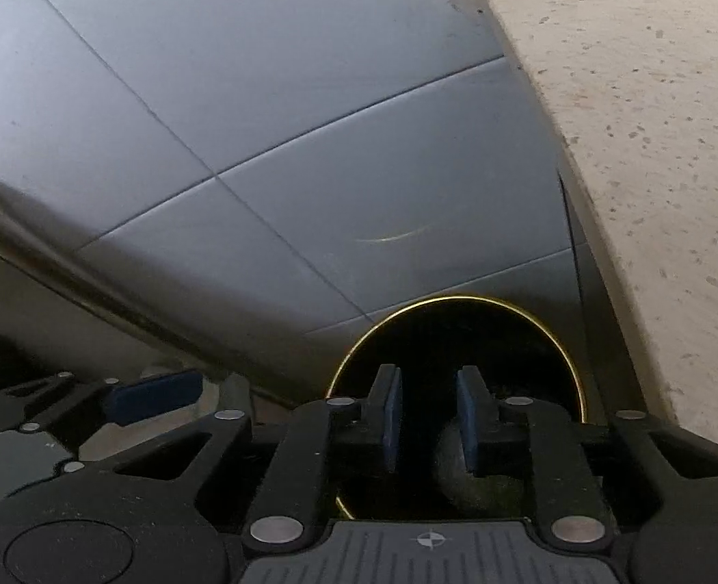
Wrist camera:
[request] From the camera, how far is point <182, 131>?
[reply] Around 30.0 centimetres.
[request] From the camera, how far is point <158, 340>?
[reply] Around 46.5 centimetres.
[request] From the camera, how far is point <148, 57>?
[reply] Around 25.0 centimetres.
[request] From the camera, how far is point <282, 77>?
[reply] Around 27.4 centimetres.
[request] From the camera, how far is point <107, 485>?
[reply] Around 6.6 centimetres.
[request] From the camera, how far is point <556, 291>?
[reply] Around 51.9 centimetres.
